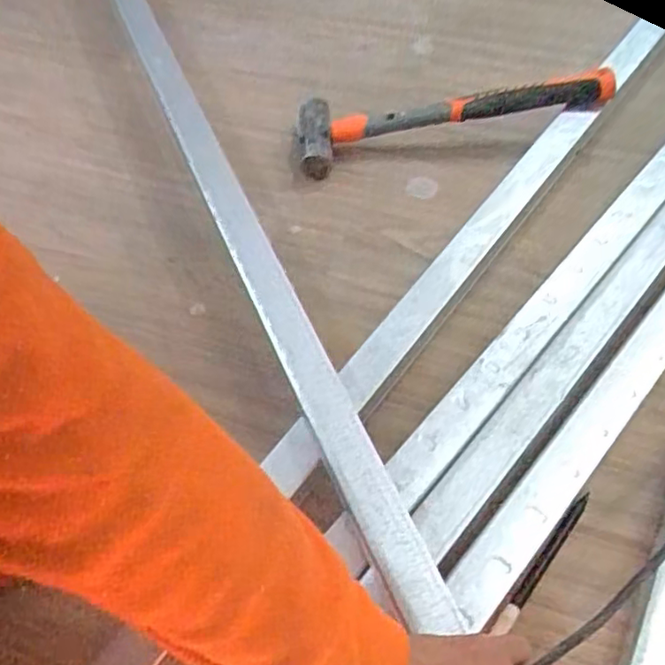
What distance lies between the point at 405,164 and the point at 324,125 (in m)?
0.101

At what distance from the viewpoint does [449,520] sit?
18.97 inches

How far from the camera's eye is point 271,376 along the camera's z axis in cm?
58.8

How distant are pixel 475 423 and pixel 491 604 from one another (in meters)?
0.139

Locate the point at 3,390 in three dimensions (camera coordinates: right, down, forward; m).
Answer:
(-0.101, 0.018, 0.199)

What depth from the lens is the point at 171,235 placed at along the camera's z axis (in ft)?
2.324

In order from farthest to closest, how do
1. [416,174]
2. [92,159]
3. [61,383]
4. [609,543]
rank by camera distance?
[92,159]
[416,174]
[609,543]
[61,383]

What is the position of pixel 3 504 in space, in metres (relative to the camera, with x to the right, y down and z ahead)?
(-0.111, 0.058, 0.219)

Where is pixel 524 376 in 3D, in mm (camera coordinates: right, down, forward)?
(164, 37, 548)

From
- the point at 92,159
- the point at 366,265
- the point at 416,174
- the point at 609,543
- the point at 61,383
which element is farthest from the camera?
the point at 92,159

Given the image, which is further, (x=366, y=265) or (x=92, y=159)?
(x=92, y=159)

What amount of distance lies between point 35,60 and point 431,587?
2.919 ft

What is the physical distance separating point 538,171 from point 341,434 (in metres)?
0.374

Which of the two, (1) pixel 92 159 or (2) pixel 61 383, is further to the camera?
(1) pixel 92 159

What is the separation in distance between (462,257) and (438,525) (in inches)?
9.91

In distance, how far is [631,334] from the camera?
1.843ft

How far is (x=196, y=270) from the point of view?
67.2cm

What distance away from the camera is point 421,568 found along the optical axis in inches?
16.54

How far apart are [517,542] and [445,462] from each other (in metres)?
0.080

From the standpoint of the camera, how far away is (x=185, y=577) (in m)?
0.246

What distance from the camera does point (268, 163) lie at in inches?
30.07

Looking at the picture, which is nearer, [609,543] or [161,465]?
[161,465]

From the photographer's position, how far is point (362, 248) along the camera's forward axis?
67.2cm
